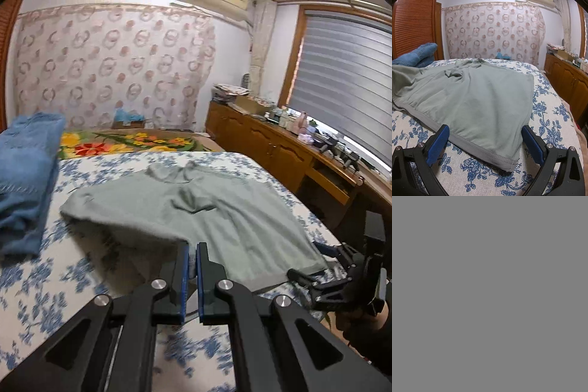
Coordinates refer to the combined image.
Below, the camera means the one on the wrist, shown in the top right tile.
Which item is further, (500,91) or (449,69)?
(449,69)

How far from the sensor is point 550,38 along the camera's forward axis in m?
1.45

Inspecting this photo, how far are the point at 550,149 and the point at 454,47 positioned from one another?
2.44m

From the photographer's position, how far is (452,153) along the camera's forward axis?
0.09 metres

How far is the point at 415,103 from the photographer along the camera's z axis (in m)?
0.15

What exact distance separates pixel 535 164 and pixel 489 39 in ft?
7.07

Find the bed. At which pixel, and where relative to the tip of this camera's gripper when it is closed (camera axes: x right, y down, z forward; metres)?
(555,120), offset (0.121, 0.000, 0.000)

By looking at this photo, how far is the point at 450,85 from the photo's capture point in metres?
0.21

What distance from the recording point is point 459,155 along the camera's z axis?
88mm

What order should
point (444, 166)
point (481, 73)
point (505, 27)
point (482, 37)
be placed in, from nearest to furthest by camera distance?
1. point (444, 166)
2. point (481, 73)
3. point (505, 27)
4. point (482, 37)

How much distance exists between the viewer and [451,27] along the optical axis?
1599 millimetres

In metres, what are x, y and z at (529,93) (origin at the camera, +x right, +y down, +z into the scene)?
(0.085, -0.010, 0.190)

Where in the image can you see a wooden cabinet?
(571,84)

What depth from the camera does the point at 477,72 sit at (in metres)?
0.27

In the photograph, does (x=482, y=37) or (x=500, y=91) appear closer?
(x=500, y=91)

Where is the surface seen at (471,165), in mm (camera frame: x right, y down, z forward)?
(-19, 73, 80)

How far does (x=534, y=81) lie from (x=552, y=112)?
0.12 m

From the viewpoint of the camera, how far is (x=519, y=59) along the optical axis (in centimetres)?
189.2

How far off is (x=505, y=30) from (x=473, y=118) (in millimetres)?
2096
